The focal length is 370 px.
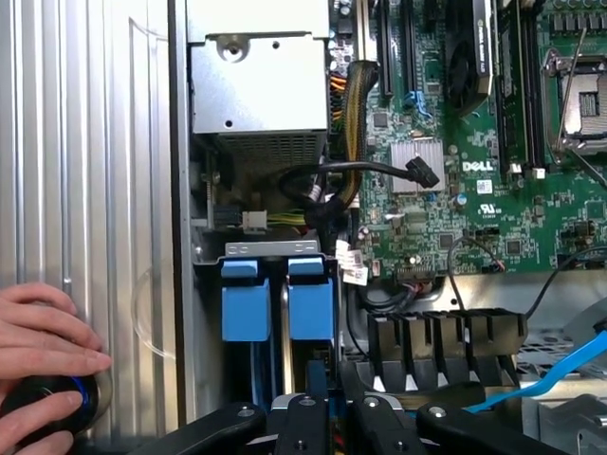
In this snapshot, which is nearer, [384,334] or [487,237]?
[384,334]

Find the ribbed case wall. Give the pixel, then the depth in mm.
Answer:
[96,141], 349 mm

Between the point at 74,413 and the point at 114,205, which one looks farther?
the point at 114,205

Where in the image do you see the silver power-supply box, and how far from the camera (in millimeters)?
[261,81], 176 millimeters

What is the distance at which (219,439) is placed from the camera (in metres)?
0.092

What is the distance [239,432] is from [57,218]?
13.22 inches

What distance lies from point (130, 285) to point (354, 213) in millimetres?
219

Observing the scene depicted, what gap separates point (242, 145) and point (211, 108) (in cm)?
2.6

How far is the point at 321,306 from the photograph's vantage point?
0.182 meters

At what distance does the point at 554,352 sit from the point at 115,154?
422mm

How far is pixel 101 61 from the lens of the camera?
0.352m

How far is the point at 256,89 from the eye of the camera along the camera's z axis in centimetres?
17.6

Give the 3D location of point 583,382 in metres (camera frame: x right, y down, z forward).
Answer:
(0.185, 0.099, 0.243)

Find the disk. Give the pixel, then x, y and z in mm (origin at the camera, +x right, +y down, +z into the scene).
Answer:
(311, 301), at (4, 34, 182)

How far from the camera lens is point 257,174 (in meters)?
0.267

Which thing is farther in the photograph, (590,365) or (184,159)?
(590,365)

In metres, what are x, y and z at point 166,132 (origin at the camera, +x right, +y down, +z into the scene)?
(-0.129, -0.094, 0.351)

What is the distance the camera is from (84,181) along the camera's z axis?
0.348m

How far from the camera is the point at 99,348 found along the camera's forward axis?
33.3 centimetres

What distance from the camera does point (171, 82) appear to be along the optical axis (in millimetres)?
171
